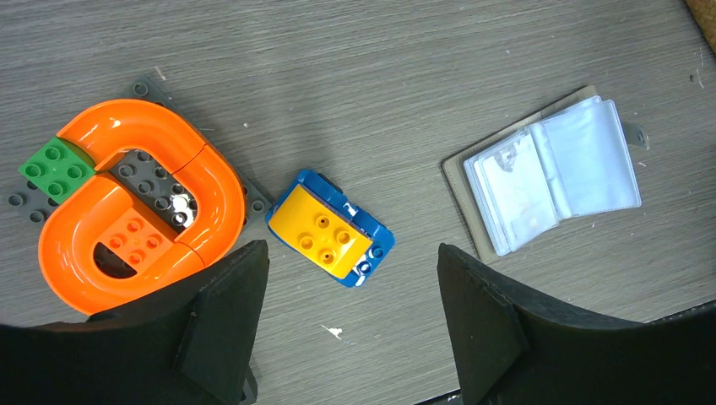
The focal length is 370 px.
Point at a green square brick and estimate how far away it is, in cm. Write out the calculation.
Position in the image: (58, 168)
Opposite edges: (39, 186), (80, 149)
Size in the image = √((80 - 39)² + (186 - 149)²) = 55 px
Real size ≈ 3.5 cm
Distance from the camera = focal length · real size / size in the image = 370 · 3.5 / 55 = 23.5 cm
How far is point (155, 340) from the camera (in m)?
0.07
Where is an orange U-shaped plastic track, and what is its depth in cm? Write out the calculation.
Position in the image: (120, 126)
Opposite edges: (40, 235), (220, 155)
Size in the image = √((220 - 40)² + (235 - 155)²) = 197 px
Real size ≈ 12.5 cm
Distance from the camera = focal length · real size / size in the image = 370 · 12.5 / 197 = 23.5 cm
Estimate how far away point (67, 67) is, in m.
0.25
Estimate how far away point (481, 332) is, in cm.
9.6
